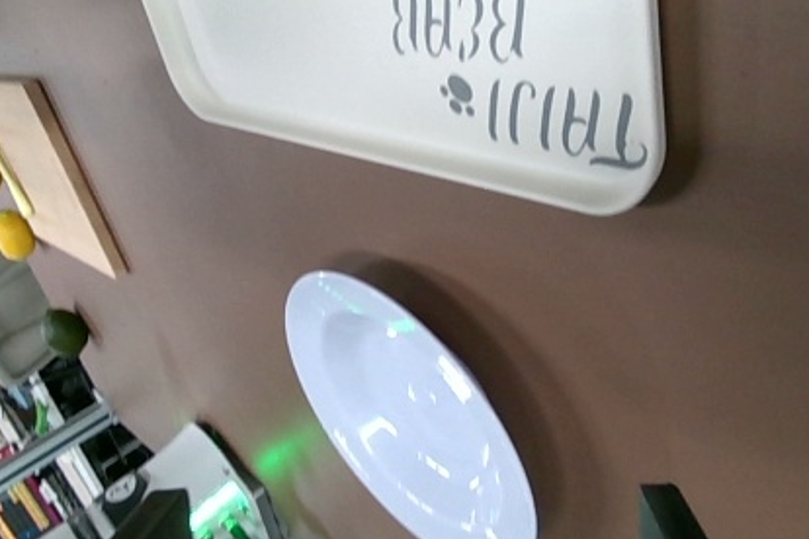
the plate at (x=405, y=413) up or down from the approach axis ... down
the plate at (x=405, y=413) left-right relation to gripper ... left
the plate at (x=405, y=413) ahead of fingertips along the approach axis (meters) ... 0.337
